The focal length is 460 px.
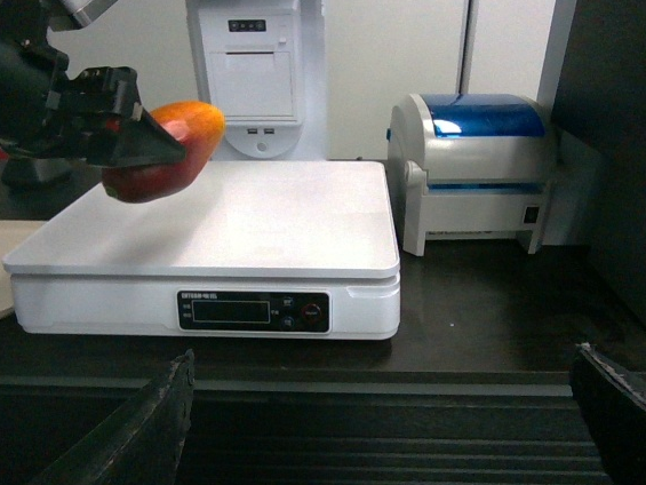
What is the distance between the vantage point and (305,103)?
0.662 metres

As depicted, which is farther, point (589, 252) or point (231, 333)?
point (589, 252)

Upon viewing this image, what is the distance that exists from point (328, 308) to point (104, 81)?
23.4cm

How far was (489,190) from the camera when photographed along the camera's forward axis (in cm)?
53.8

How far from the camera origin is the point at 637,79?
0.374m

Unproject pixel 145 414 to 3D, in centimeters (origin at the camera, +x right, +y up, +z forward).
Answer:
(-3.2, -3.1, 8.2)

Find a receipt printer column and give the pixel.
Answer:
[257, 70]

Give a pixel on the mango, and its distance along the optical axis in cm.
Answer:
[199, 130], 36.1 cm

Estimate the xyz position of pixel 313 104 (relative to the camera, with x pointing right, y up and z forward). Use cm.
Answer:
(-1.3, 19.7, 67.0)

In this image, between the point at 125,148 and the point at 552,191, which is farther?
the point at 552,191

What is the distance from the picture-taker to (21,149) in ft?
0.919

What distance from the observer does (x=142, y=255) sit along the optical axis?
41.1 centimetres

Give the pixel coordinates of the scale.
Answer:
(212, 243)

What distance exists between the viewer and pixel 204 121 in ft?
1.202

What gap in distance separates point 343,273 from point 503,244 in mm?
312

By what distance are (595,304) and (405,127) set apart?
29.4 centimetres

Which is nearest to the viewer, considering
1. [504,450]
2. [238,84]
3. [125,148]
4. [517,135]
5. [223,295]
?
[125,148]

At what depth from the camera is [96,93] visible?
0.258 meters

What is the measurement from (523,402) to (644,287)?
0.569ft

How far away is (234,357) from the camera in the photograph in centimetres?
41.6
